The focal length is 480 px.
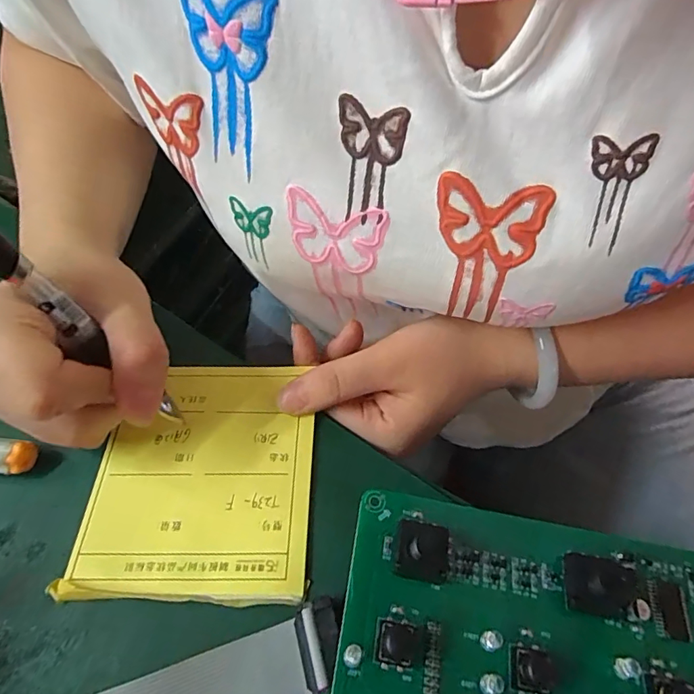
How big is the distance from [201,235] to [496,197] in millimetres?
610

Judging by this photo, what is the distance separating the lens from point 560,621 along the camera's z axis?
0.164 metres

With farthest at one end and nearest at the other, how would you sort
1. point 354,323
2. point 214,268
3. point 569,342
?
point 214,268, point 354,323, point 569,342

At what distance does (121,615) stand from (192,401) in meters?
0.094

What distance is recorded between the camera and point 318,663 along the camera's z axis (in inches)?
6.60

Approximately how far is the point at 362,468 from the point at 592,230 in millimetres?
137

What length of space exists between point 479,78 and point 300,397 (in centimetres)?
14.8

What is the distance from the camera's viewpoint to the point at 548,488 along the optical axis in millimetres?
410

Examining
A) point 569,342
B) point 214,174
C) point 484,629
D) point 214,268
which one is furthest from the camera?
point 214,268

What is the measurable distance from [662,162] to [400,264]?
9.6cm

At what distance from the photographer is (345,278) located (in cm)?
21.9

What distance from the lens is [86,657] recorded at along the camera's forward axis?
0.180m

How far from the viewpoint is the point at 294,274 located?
0.746ft

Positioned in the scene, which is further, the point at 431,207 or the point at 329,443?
the point at 329,443

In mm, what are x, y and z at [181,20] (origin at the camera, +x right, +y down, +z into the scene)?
(-62, -123, 179)

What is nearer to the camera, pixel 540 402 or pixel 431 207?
pixel 431 207

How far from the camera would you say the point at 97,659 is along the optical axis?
0.590ft

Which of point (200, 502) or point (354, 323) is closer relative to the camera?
point (200, 502)

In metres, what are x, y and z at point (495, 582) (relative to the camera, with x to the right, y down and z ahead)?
(0.053, 0.084, 0.170)

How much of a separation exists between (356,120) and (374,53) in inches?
0.91

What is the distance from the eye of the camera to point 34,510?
0.210m

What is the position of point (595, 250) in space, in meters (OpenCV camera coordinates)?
(0.090, -0.035, 0.172)

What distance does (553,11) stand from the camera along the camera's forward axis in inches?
5.53
